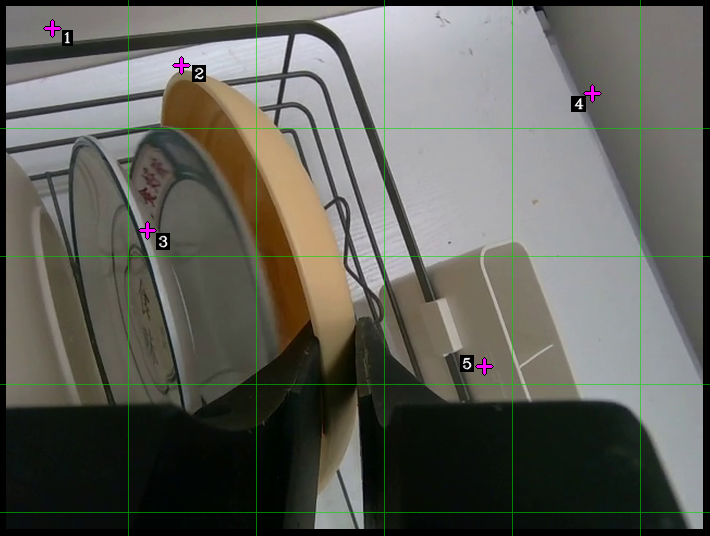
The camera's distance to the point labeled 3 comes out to 13.4 cm.
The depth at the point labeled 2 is 33.4 cm.
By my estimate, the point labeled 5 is 22.2 cm from the camera.
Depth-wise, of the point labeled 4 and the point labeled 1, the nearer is the point labeled 1.
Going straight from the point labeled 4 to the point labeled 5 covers 39.0 cm.
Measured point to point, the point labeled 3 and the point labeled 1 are 23.8 cm apart.
